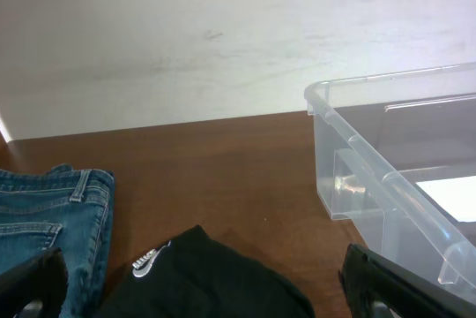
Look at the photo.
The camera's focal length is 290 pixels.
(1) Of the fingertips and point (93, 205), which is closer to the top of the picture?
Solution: Point (93, 205)
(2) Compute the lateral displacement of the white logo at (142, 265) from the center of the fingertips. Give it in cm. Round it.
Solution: 5 cm to the left
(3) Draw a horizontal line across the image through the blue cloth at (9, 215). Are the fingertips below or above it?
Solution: Below
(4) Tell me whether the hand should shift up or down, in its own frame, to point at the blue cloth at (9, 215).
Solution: Down
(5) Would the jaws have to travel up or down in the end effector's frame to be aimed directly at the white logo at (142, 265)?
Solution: Down
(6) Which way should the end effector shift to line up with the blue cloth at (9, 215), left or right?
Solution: Left
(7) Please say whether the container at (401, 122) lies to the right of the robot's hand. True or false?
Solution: True
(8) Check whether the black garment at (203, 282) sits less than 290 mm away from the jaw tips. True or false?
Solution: True
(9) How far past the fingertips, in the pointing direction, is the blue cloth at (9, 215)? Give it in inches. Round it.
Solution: 8 in
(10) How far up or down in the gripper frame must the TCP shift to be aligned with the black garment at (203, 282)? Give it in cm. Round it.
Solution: 12 cm down
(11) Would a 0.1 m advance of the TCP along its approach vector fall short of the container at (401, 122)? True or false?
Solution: True
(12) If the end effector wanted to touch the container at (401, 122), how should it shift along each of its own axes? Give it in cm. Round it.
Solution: 23 cm to the right, 4 cm down, 25 cm forward
